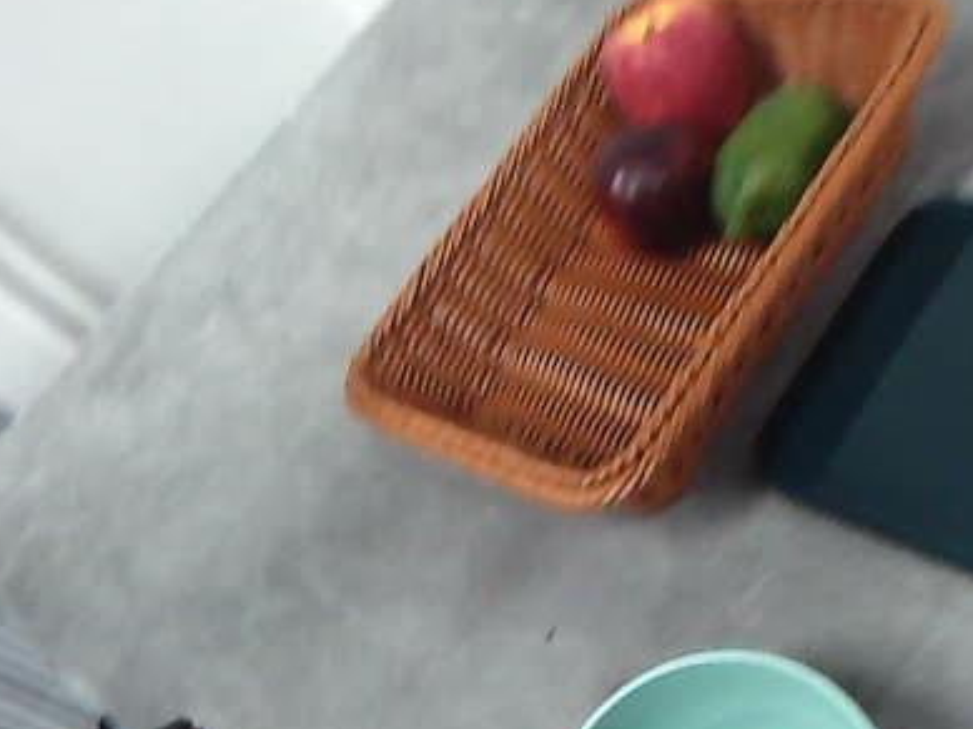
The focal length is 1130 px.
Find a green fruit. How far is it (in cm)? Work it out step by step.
Location: (771, 159)
Edge pixels: (721, 234), (816, 84)
Span in the image = sqrt((816 - 721)^2 + (234 - 84)^2) = 178 px
Physical span: about 7.6 cm
Depth = focal length * physical span / span in the image = 1130 * 7.6 / 178 = 48.2 cm
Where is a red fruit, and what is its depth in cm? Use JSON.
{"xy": [680, 58], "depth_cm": 53.1}
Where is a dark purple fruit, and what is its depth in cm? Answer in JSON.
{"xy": [653, 181], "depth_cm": 51.2}
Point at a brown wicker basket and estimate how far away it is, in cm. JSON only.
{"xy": [628, 234], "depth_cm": 53.8}
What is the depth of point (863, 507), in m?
0.442
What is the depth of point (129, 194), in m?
1.418
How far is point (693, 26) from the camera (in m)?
0.532
